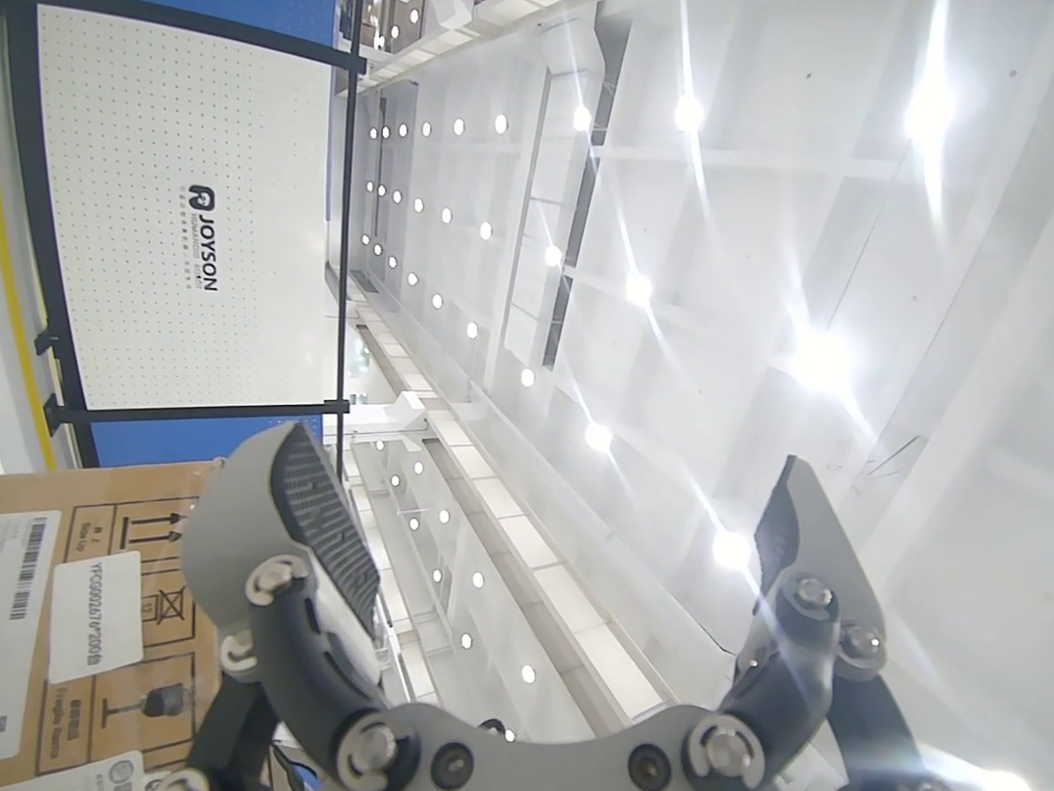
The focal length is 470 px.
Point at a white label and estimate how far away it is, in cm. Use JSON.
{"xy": [97, 618], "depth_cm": 16.9}
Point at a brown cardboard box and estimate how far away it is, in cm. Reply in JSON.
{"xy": [111, 511], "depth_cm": 19.7}
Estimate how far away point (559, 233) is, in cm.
608.6
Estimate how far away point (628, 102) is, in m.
4.763
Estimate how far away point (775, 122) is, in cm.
359.0
